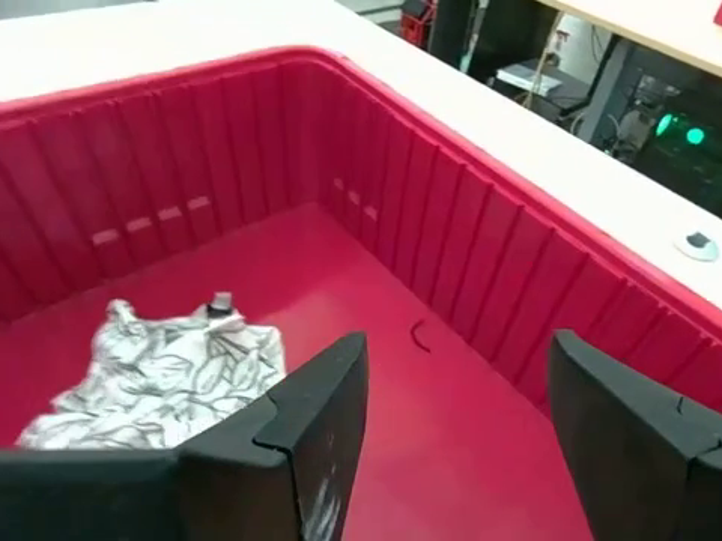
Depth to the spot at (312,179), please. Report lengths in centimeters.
About 60.9 cm.
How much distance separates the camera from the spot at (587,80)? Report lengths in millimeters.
The camera is 2917 mm from the spot at (587,80).
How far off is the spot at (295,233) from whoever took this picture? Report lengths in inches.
Maybe 23.9 in.
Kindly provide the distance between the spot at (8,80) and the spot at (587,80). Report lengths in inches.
~118.8 in
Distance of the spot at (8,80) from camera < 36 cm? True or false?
False.
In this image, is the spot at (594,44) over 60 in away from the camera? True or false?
True.
